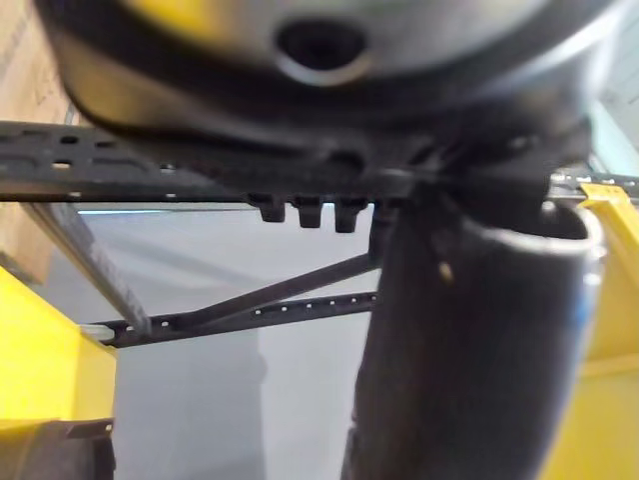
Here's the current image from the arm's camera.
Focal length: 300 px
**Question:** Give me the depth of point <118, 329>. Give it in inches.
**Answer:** 19.1

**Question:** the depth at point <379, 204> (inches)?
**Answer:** 3.2

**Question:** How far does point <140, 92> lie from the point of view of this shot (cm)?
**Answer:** 4.4

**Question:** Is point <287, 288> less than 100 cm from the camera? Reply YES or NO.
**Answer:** YES.

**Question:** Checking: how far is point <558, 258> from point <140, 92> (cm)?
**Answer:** 6.8

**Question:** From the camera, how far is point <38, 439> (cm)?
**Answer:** 19.2

